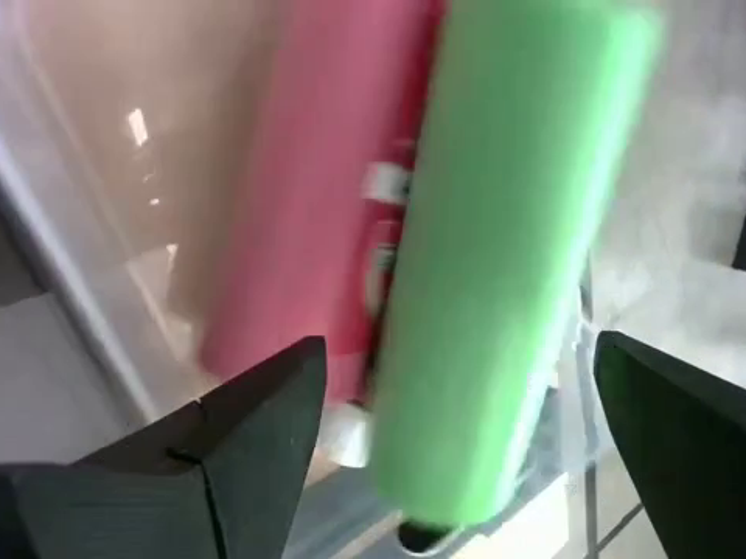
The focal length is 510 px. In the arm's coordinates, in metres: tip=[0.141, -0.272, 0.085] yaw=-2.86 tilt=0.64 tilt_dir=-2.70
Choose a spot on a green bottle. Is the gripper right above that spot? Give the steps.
Green bottle: pixel (513, 247)
Where the gripper would land: (382, 312)
Gap right in the image ~ 0.020 m
Gap up in the image ~ 0.020 m
Image right, in the arm's axes = (cos(yaw), sin(yaw)) = (cos(-2.86), sin(-2.86)) = (-0.961, -0.278)
Image up, in the arm's axes = (-sin(yaw), cos(yaw)) = (0.278, -0.961)
Move = gap right * image right + gap up * image up = 0.020 * (-0.961, -0.278) + 0.020 * (0.278, -0.961) = (-0.014, -0.025) m
Target = tip + move = (0.141, -0.272) + (-0.014, -0.025) = (0.127, -0.297) m
Length of the move = sqrt((-0.014)**2 + (-0.025)**2) = 0.029 m
Lined up (within 0.02 m)? 0.029 >= 0.02, so no
